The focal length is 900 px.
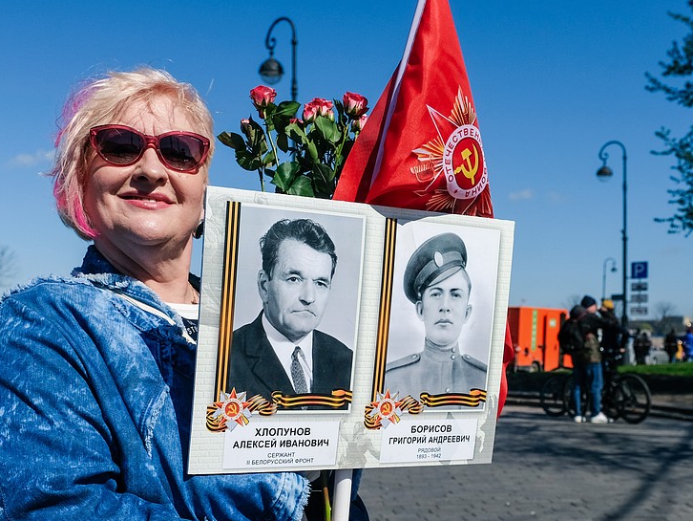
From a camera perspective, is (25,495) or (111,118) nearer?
(25,495)

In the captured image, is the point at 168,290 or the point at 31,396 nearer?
the point at 31,396

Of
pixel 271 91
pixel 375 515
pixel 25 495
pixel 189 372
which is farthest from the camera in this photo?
pixel 375 515

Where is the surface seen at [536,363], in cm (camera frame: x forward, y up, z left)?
(2864, -328, -603)

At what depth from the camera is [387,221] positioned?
4.92 feet

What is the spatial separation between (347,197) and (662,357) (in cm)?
4879

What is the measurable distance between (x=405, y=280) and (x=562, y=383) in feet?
46.3

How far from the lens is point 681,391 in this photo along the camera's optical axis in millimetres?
19251

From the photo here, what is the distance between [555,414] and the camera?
595 inches

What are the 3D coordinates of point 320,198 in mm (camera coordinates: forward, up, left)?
(1573, 107, 46)

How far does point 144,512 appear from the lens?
4.20ft

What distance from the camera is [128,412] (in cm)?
135

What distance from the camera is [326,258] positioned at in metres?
1.44

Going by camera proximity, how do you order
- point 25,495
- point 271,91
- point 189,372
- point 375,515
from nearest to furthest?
point 25,495
point 189,372
point 271,91
point 375,515

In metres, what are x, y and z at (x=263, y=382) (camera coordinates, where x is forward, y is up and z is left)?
(1.40, -0.19, 0.13)

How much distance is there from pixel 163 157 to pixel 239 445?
0.55 meters

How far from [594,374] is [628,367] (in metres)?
15.6

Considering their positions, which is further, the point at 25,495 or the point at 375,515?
the point at 375,515

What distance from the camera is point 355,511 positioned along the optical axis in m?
1.87

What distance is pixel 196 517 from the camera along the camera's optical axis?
4.52 ft

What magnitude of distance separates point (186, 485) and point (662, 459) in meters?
9.73

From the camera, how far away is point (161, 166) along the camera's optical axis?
159 cm

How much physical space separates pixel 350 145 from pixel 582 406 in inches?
521
